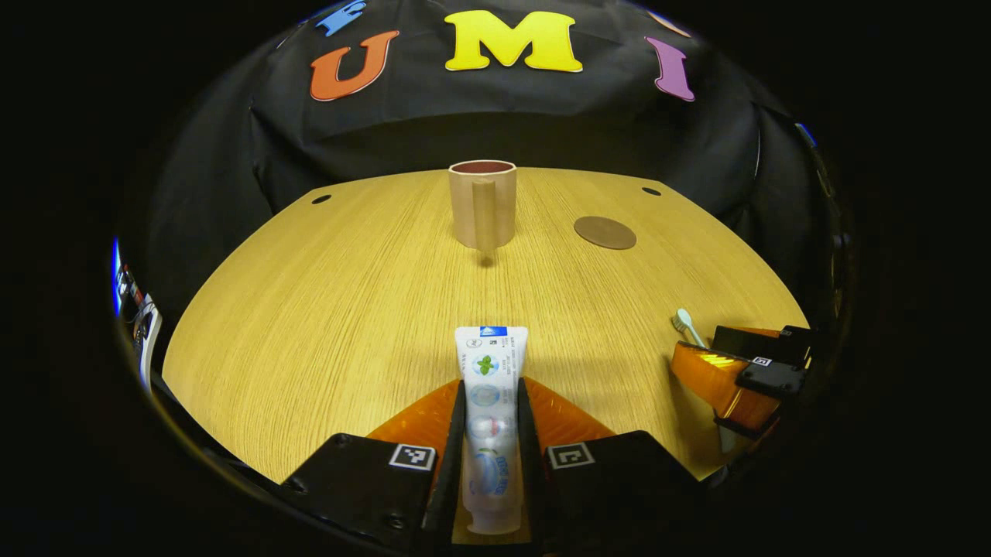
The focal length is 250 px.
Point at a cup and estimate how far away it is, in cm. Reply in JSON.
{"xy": [483, 179], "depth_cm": 21.8}
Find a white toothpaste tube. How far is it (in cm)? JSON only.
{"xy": [490, 345], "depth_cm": 13.9}
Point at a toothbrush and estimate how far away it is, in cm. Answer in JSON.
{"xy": [683, 319], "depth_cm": 17.6}
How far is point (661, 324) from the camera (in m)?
0.189
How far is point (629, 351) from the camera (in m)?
0.172
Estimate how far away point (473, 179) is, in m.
0.221
